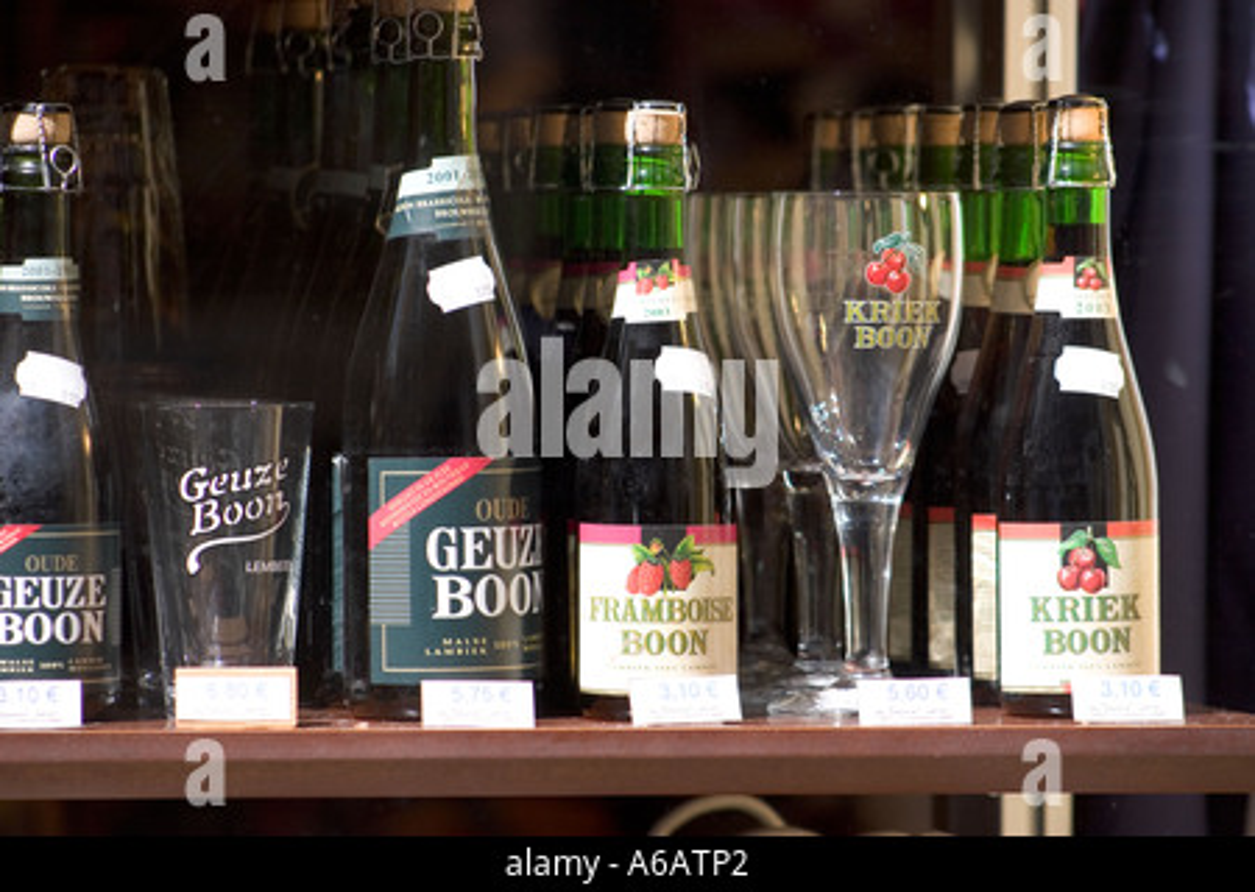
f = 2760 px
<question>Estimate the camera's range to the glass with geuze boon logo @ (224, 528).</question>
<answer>Roughly 1.177 meters from the viewpoint.</answer>
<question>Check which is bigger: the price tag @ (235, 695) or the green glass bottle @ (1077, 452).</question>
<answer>The green glass bottle, by longest dimension.</answer>
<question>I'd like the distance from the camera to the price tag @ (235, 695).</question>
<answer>I'd estimate 1.159 meters.</answer>
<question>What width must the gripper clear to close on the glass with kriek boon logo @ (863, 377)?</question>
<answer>The glass with kriek boon logo @ (863, 377): about 0.065 meters.</answer>
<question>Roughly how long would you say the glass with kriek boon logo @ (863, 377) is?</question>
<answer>About 0.222 meters, I think.</answer>
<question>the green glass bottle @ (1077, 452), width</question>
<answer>About 0.064 meters, judging by the image.</answer>
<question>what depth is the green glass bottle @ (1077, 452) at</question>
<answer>That's 1.221 meters.</answer>
